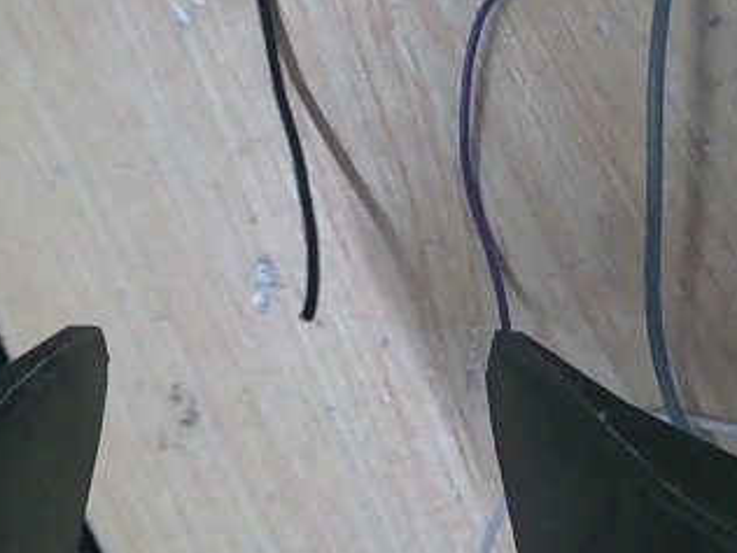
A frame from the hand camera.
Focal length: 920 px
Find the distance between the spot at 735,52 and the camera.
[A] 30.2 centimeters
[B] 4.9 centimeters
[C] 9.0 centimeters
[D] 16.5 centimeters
D
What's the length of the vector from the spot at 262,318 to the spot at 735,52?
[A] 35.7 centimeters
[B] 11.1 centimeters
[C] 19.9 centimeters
B
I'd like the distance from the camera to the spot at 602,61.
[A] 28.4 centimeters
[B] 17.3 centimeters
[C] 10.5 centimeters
B
